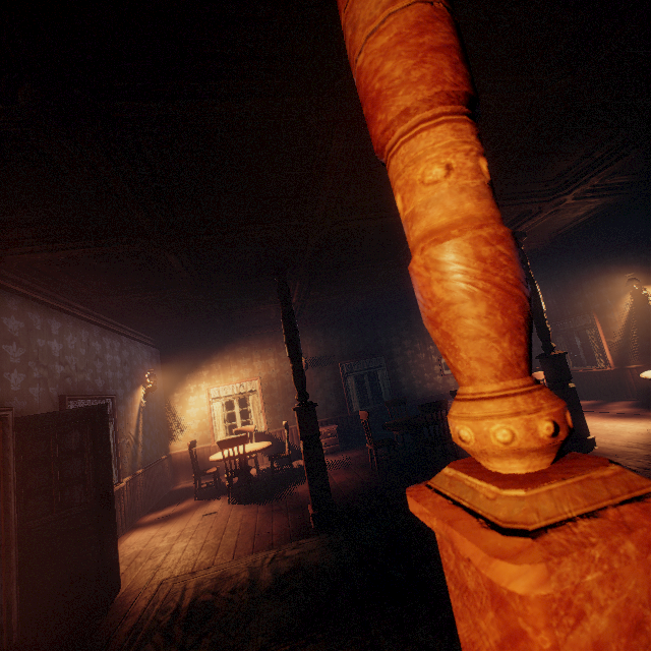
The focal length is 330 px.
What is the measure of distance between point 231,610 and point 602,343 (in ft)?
33.7

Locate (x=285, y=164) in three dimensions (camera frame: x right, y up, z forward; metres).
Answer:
(-0.37, 1.50, 3.03)

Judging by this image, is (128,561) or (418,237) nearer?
(418,237)

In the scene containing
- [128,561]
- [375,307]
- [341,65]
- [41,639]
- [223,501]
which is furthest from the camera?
[375,307]

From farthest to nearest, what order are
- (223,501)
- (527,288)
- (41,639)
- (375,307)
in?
(375,307)
(223,501)
(41,639)
(527,288)

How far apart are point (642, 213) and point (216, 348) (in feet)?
34.2

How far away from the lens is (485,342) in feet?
1.96

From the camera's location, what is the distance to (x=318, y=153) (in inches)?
117

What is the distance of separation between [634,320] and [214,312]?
10126 millimetres

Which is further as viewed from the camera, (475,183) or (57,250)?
(57,250)

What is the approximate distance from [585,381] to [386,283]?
268 inches

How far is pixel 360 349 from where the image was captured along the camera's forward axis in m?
10.4

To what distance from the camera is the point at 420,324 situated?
10.9 meters

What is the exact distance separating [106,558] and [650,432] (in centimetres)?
851

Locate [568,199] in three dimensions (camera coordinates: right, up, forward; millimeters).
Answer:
(3776, 1955, 5066)

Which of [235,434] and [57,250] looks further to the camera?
[235,434]

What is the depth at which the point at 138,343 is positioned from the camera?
26.2 feet

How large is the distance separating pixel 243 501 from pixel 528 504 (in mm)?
6810

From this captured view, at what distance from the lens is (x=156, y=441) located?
317 inches

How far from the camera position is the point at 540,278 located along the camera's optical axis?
10305 millimetres

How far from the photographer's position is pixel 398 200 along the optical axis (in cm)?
74

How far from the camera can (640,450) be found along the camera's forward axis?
4.99 metres

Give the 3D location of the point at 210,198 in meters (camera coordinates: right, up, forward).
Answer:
(-1.18, 1.29, 3.32)
